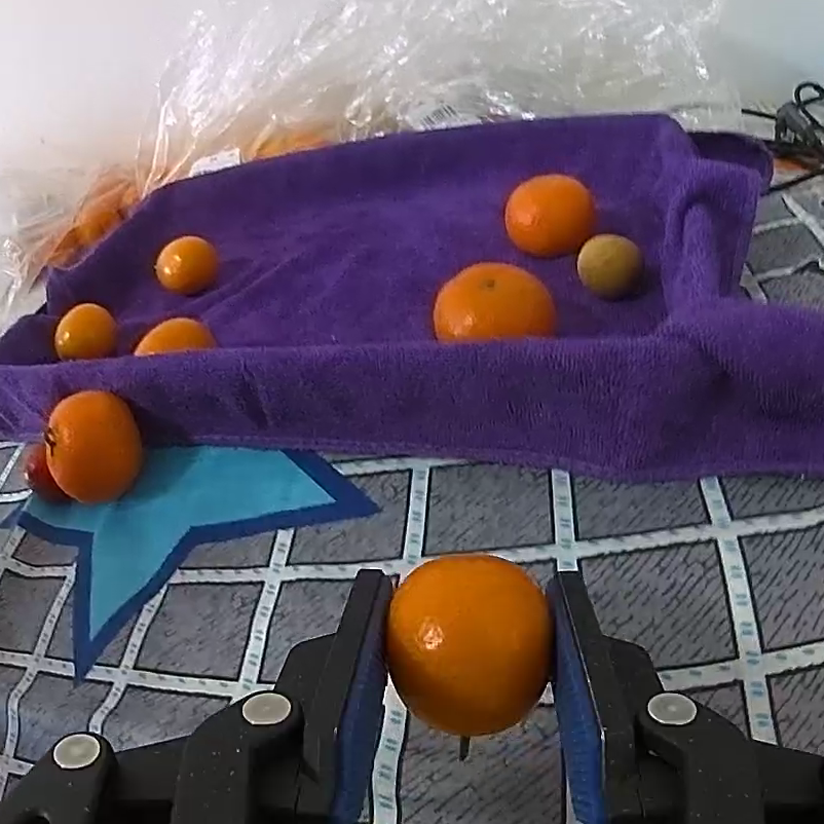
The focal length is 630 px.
Which way should the camera turn, right or left, for the small orange fruit @ column 550, row 213 to still be visible after whatever is at the centre of the current view has left the frame?
right
Which image direction, right or left, takes a centred tool away from the small orange fruit @ column 550, row 213?
left
